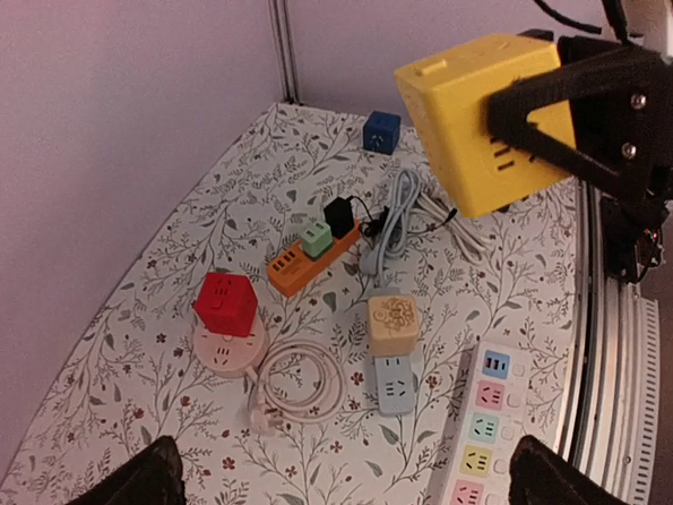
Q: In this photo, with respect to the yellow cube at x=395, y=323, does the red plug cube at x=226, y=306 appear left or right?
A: Left.
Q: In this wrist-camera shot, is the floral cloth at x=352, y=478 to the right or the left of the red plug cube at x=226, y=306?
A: Right.
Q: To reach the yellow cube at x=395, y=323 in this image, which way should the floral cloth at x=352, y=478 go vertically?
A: Up.
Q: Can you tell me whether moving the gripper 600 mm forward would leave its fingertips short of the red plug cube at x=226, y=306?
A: No.
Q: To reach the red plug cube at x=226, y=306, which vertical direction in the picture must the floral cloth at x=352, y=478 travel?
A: Up.
